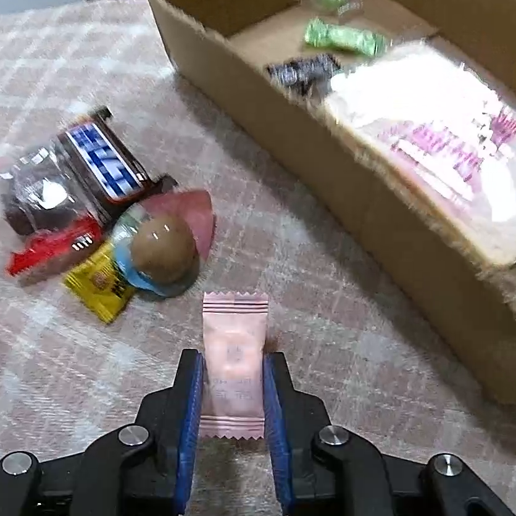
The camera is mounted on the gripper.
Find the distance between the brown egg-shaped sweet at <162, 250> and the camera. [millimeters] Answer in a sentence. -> The brown egg-shaped sweet at <162, 250> appears at a camera distance of 149 millimeters.
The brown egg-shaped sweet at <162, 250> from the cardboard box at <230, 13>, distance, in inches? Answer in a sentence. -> The direct distance between the brown egg-shaped sweet at <162, 250> and the cardboard box at <230, 13> works out to 6.0 inches.
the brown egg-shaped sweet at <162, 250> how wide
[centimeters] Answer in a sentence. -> The width of the brown egg-shaped sweet at <162, 250> is 2.7 centimeters.
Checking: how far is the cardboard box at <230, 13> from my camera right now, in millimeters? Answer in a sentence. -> The estimated depth of the cardboard box at <230, 13> from the camera is 189 millimeters.
